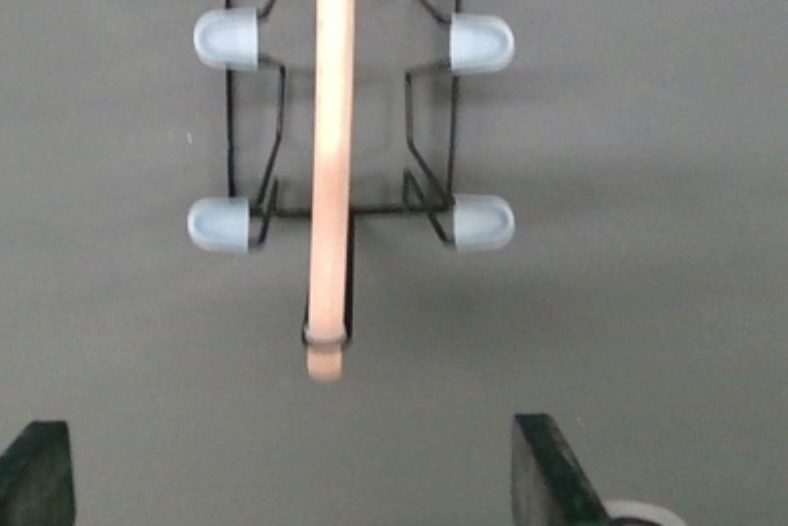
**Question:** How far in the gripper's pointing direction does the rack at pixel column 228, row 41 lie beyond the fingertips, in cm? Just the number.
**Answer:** 14.2

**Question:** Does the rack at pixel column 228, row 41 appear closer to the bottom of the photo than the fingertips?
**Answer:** no

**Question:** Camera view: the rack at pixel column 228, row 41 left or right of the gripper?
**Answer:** left

